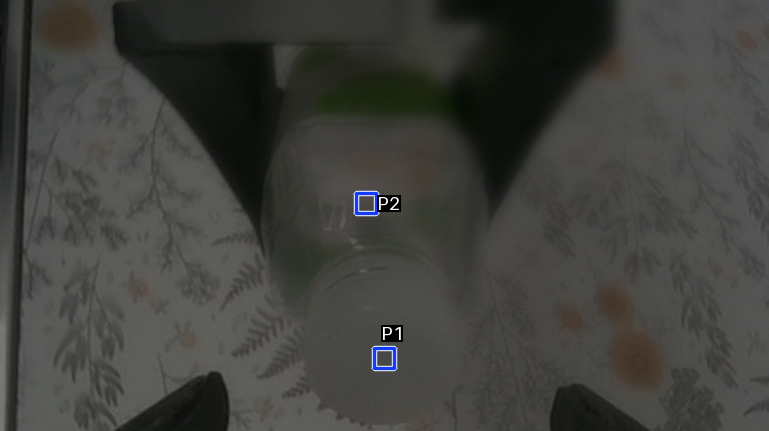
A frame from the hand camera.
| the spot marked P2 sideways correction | left 0.5 cm |
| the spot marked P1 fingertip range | 0.9 cm |
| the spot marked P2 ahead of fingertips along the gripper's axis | 4.9 cm |
